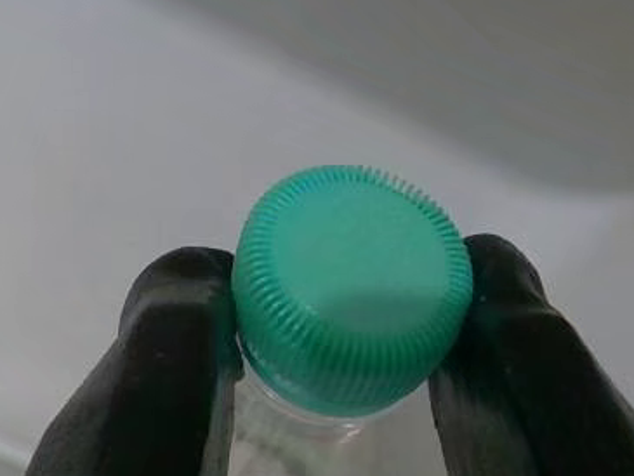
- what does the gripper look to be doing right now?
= It's gripping a bottle by its top, around the green cap.
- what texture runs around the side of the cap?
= fine vertical ridges
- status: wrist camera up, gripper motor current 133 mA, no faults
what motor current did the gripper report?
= The gripper reported a motor current of 133 mA.
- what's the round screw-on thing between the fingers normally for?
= It seals a bottle so the contents don't spill.
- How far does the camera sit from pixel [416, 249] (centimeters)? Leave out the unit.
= 8.7
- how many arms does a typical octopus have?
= eight arms
